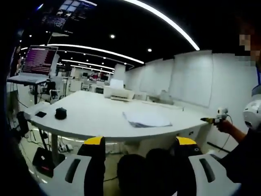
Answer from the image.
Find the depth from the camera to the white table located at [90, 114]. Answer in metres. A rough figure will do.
0.41 m from the camera.

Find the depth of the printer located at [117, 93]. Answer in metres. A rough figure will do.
1.14 m from the camera.

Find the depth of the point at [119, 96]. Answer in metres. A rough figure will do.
1.19 m from the camera.

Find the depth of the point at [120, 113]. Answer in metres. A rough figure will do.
0.58 m from the camera.

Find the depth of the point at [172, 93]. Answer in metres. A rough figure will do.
3.02 m from the camera.

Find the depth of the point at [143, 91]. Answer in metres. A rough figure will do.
4.69 m from the camera.

